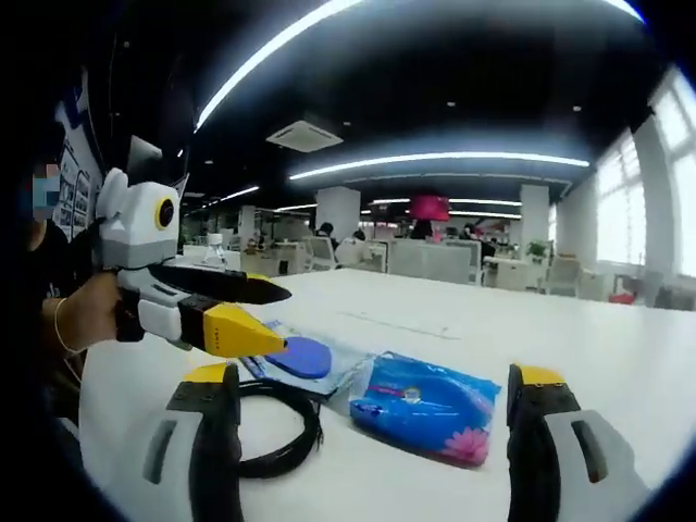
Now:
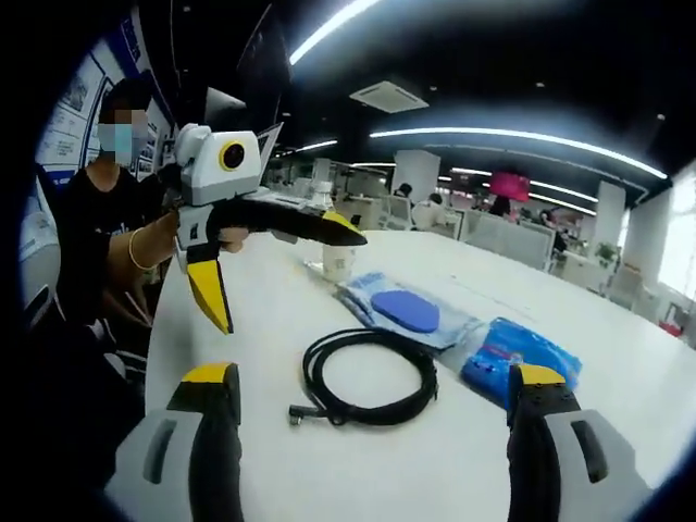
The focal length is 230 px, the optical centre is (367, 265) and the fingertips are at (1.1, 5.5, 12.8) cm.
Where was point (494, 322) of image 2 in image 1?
[378, 358]
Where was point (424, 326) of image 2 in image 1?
[313, 372]
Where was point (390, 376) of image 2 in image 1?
[277, 427]
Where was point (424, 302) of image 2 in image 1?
[317, 345]
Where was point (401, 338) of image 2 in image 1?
[287, 387]
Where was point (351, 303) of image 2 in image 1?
[243, 355]
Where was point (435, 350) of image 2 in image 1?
[322, 397]
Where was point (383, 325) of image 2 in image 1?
[271, 375]
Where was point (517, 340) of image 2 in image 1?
[405, 375]
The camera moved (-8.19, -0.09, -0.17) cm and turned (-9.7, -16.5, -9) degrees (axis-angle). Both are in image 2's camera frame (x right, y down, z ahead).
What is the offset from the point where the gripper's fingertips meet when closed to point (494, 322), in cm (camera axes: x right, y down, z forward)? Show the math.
Same point in image 1: (378, 358)
Lens distortion: too large to triangulate
Estimated depth ≈ 23.1 cm
Right of the camera ≈ 14.6 cm
Down from the camera ≈ 6.6 cm
Offset = (right, down, depth) − fingertips = (14.6, 6.6, 23.1) − (1.1, 5.5, 12.8) = (13.5, 1.1, 10.3) cm
If I closed now, would that point be between the fingertips? no
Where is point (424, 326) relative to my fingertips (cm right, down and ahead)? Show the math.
Same point in image 1: (313, 372)
Lens distortion: too large to triangulate
Estimated depth ≈ 29.0 cm
Right of the camera ≈ 7.5 cm
Down from the camera ≈ 8.2 cm
Offset = (right, down, depth) − fingertips = (7.5, 8.2, 29.0) − (1.1, 5.5, 12.8) = (6.4, 2.7, 16.2) cm
If I closed now, would that point be between the fingertips? no
